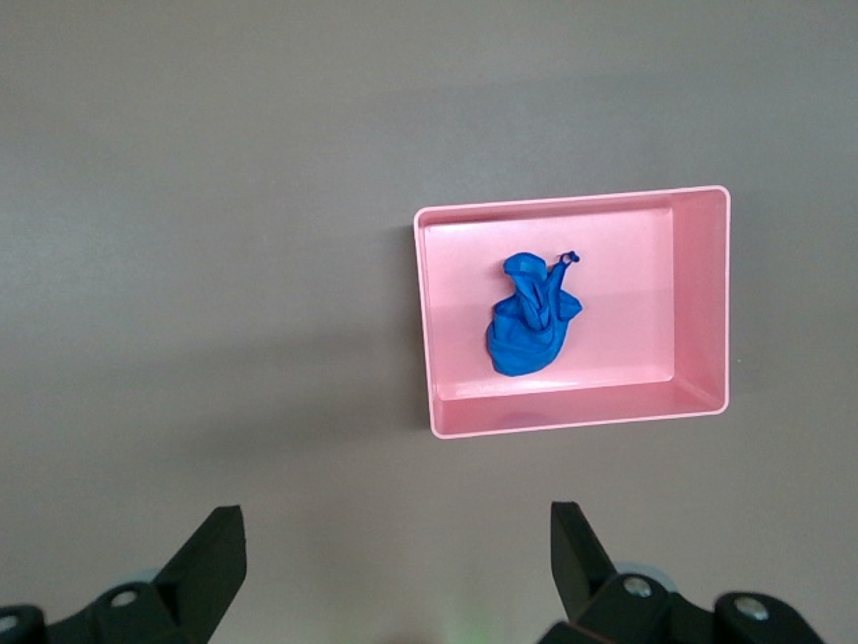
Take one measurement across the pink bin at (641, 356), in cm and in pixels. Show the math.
True span ≈ 33.6 cm
Opposite edges: (423, 324), (727, 301)
Apparent span = √((727 - 423)² + (324 - 301)²) = 305 px
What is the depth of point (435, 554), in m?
0.677
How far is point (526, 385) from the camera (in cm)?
64.6
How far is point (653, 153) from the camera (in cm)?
60.3
